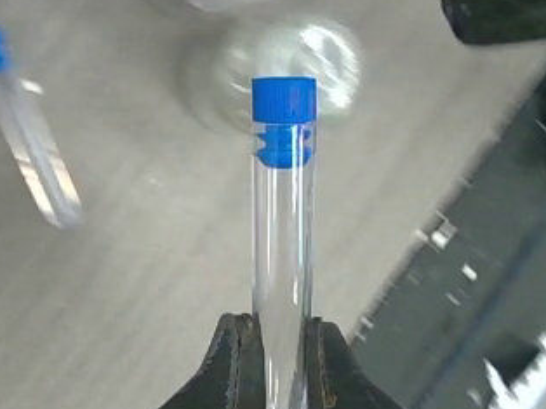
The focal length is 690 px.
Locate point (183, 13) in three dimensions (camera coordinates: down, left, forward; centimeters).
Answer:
(-8.3, 3.9, 30.3)

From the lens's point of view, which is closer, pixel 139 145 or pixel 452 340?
pixel 139 145

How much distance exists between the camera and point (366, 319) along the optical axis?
1.151 ft

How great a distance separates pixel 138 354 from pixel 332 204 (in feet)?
0.38

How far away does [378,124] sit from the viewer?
34.3 centimetres

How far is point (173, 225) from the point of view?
31.0 cm

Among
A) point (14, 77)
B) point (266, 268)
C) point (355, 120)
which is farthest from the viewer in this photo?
point (355, 120)

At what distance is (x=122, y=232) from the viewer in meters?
0.30

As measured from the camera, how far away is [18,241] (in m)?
0.29

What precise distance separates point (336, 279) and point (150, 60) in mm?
137

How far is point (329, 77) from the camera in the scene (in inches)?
9.16

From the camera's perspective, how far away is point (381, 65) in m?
0.34

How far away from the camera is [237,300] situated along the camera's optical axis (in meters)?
0.32

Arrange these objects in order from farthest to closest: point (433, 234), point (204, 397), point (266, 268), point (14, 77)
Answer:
point (433, 234) > point (14, 77) > point (266, 268) > point (204, 397)

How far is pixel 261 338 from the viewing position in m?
0.12

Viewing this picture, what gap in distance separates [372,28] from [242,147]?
89 millimetres

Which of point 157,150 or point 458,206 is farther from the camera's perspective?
point 458,206

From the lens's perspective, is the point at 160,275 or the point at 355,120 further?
the point at 355,120

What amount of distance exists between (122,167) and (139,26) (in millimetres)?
60

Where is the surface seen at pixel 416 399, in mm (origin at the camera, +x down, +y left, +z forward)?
(107, -79, 366)

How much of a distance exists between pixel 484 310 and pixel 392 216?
0.269 feet

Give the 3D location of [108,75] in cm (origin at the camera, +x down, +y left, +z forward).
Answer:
(-5.4, 6.9, 29.4)

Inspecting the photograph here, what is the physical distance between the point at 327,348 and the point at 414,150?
0.25 metres
